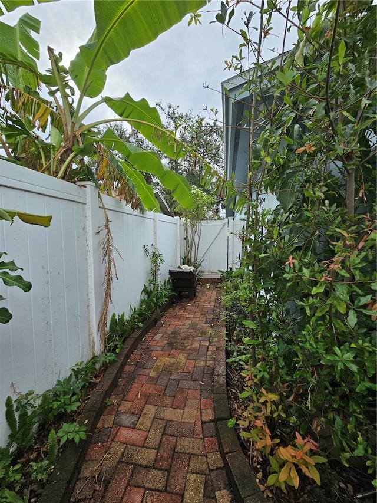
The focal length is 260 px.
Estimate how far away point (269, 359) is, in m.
1.452
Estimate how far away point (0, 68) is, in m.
1.646
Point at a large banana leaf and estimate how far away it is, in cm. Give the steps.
Position in the image: (151, 167)
Endpoints: (105, 132), (194, 201)
Size in pixels = √((194 - 105)² + (201 - 132)²) = 113 px
Real size ≈ 113.0 cm
Depth = focal length × real size / size in pixels = 260 × 113.0 / 113 = 260.0 cm
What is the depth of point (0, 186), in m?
1.344
